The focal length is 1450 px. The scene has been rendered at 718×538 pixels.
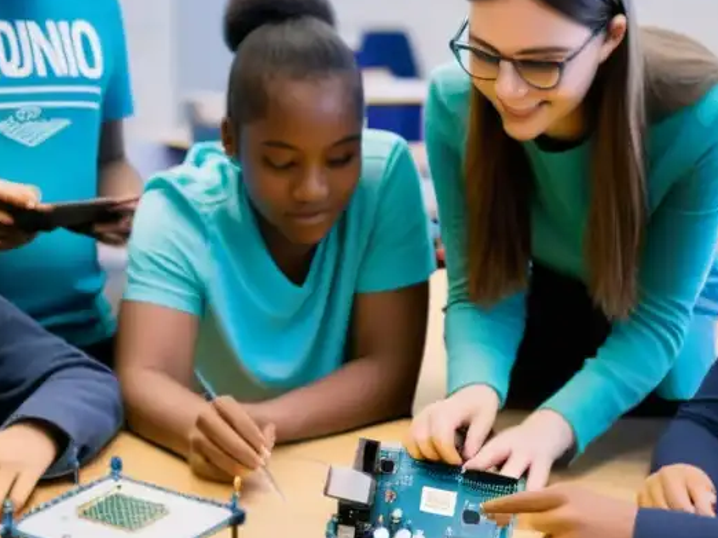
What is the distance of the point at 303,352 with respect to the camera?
2052 mm

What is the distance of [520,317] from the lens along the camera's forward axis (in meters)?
2.02

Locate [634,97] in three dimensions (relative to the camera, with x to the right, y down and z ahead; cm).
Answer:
(34, -21, 180)

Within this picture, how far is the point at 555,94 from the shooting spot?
5.68ft

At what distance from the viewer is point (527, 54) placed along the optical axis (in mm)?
1715

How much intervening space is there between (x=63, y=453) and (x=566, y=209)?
28.5 inches

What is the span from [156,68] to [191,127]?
2.71 m

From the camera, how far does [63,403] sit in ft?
5.96

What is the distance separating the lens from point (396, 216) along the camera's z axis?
206 centimetres

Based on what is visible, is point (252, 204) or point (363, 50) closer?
point (252, 204)

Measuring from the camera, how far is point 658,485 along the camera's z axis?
1.66 m

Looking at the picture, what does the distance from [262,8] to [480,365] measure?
64.0 inches

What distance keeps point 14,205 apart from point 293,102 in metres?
0.43

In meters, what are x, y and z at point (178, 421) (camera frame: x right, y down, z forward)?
(-0.23, 0.19, 1.85)

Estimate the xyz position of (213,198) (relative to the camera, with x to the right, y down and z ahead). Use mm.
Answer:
(-203, -99, 2037)

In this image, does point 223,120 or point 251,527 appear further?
point 223,120

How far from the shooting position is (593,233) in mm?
1860

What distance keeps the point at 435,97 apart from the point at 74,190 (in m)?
0.62

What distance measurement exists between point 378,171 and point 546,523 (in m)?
0.72

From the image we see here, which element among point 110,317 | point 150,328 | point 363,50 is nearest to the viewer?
point 150,328

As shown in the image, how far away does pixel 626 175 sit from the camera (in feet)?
5.92

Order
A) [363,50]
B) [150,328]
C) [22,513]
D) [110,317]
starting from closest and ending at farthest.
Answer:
[22,513], [150,328], [110,317], [363,50]

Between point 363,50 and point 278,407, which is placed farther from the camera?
point 363,50
